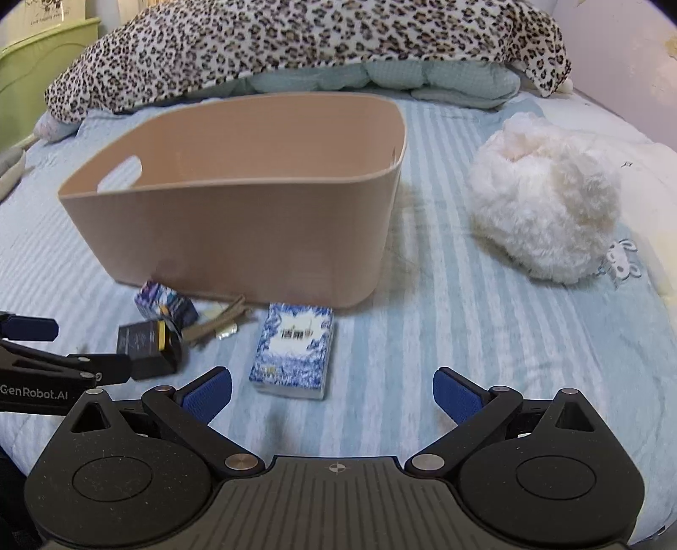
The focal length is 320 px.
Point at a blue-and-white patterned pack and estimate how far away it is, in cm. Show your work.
Location: (293, 348)
Edge pixels: (257, 346), (329, 355)
Size in the image = sqrt((329 - 257)^2 + (355 - 346)^2) = 73 px
True size: about 4.8 cm
Depth = focal length * true size / size in the image = 320 * 4.8 / 73 = 21.0 cm
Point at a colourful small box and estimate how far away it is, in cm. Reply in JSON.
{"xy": [163, 303], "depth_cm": 21.8}
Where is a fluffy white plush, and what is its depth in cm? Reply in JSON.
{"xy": [546, 198], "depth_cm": 22.4}
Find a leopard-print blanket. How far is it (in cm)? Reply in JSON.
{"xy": [295, 46], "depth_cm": 53.5}
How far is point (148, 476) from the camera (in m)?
0.05
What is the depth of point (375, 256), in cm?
20.5
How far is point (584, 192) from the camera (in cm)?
18.7
